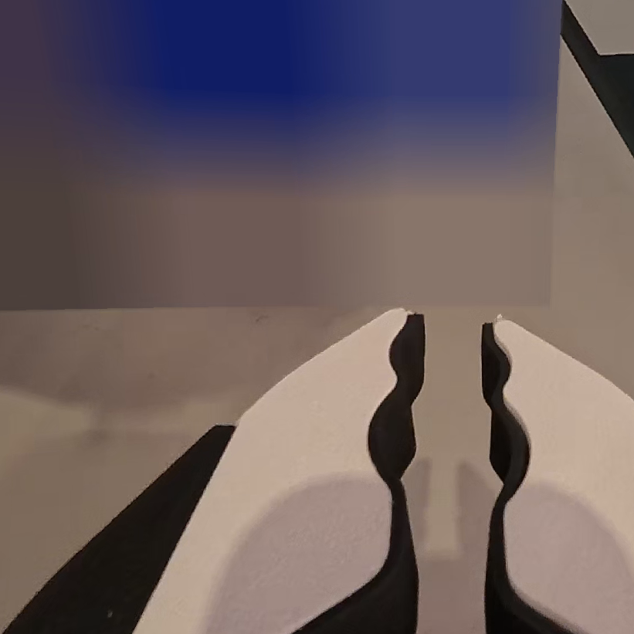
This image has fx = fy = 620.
Operator: Point <286, 613> nearer to the lens than point <401, 421>? (yes/no)
Robot: yes
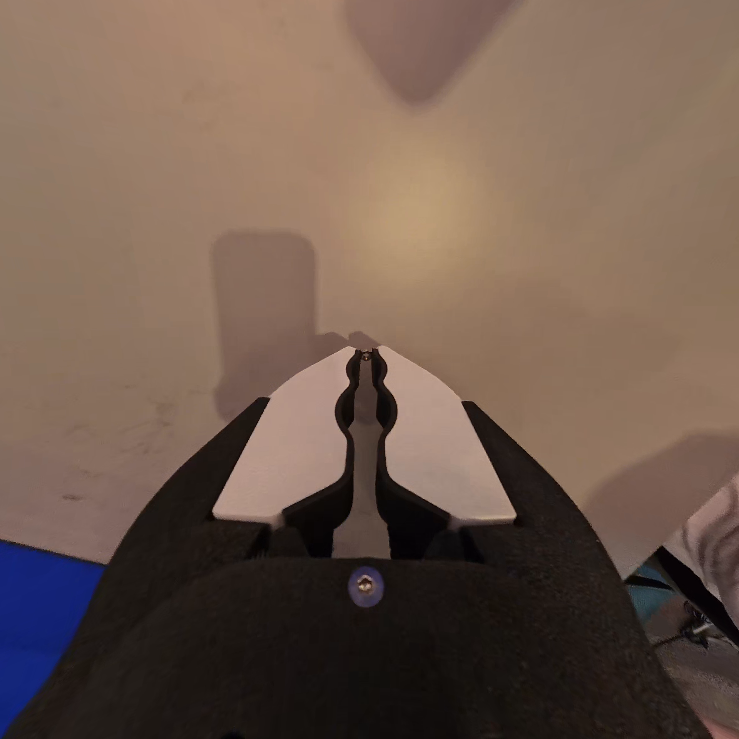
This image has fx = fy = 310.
Operator: Point <194, 76> nearer to the lens than point <715, 244>? (yes/no)
Robot: yes
